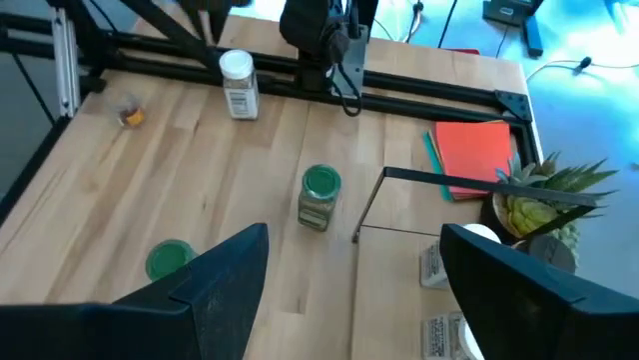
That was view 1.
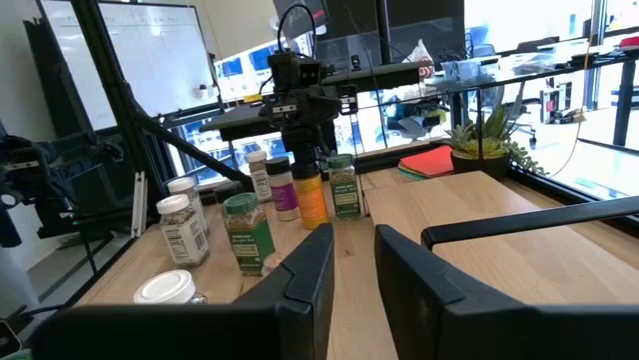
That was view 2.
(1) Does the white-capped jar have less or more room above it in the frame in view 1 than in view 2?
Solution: less
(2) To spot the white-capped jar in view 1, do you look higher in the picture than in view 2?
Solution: yes
